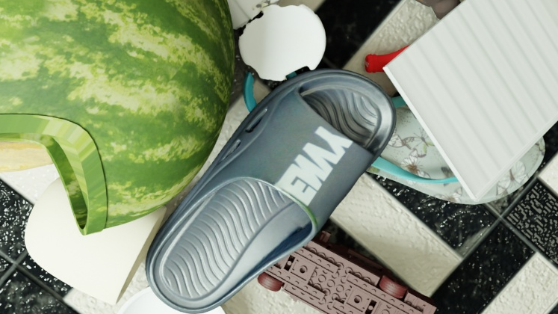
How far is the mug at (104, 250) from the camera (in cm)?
59.4
